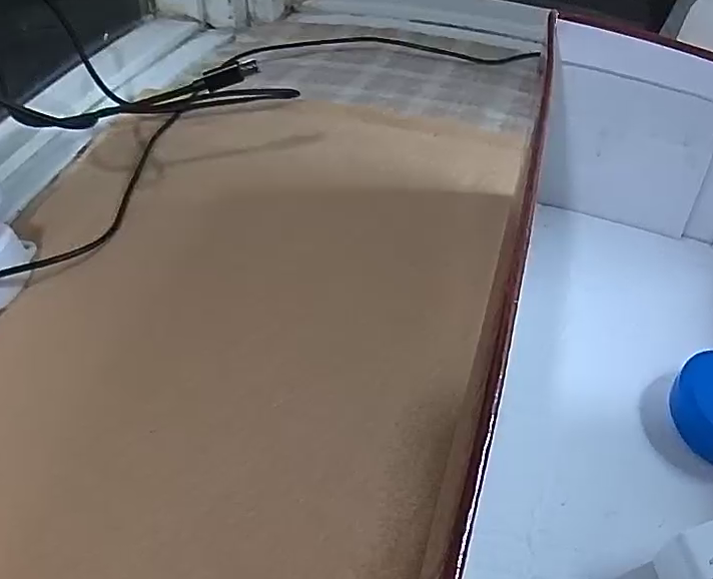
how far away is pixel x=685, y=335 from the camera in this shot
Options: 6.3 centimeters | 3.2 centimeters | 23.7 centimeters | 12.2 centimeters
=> 23.7 centimeters
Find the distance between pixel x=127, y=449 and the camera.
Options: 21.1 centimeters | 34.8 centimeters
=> 21.1 centimeters
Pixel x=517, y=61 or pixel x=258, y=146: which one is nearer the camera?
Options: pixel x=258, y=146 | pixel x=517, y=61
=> pixel x=258, y=146
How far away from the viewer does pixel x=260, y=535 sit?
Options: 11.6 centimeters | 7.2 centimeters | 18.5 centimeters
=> 18.5 centimeters
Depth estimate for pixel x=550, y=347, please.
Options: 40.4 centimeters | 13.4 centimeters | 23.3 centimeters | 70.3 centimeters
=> 23.3 centimeters
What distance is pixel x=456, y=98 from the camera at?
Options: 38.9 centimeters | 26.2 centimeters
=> 38.9 centimeters
